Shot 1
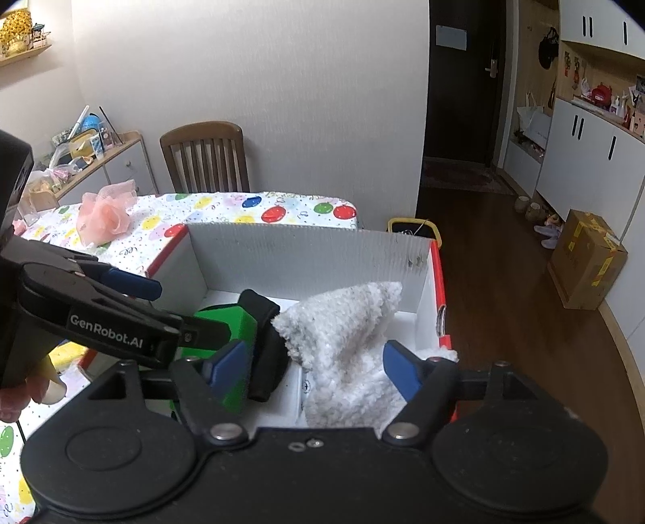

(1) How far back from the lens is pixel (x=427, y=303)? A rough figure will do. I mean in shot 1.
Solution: 263mm
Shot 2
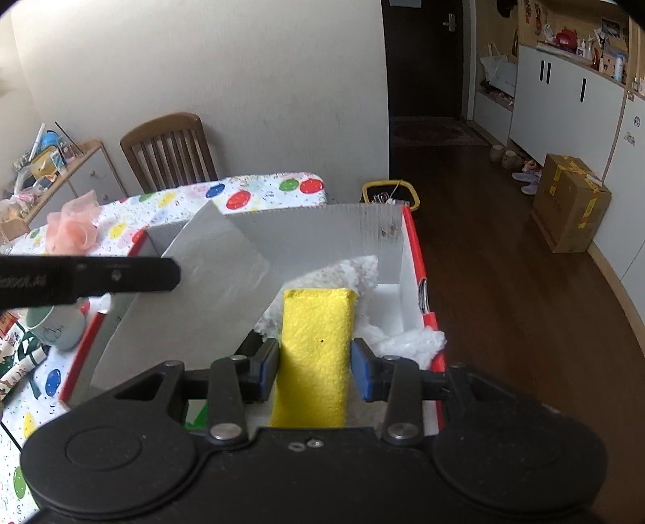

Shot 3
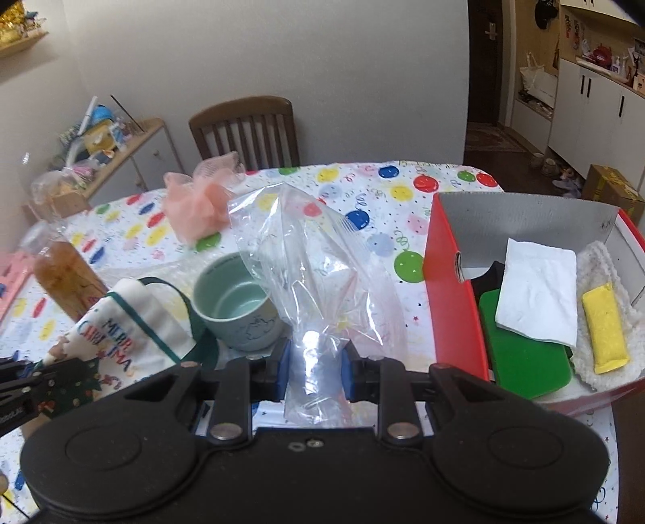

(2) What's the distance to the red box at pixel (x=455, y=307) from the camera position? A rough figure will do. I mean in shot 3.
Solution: 212mm
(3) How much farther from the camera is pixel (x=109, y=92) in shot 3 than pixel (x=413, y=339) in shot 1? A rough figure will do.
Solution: 584mm
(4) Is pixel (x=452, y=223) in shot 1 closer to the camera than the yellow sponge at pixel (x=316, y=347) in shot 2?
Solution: no
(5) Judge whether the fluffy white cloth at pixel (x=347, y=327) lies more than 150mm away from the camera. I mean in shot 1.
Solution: yes
